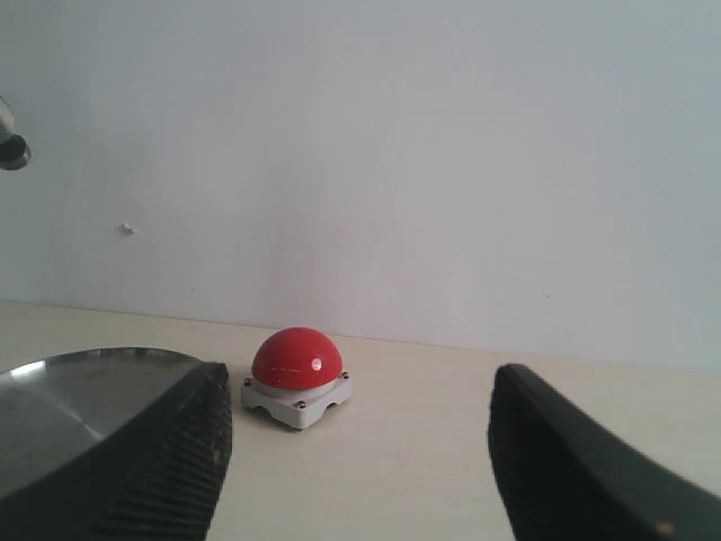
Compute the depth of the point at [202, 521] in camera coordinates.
~10.2 centimeters
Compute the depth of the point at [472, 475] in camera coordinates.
~46.7 centimeters
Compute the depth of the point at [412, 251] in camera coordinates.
~67.7 centimeters
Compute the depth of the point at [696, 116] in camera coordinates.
~57.6 centimeters
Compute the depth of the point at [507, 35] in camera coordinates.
~58.8 centimeters
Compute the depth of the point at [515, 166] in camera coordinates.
~62.4 centimeters
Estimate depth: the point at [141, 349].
~63.8 centimeters
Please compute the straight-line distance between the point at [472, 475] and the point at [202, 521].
~41.1 centimeters
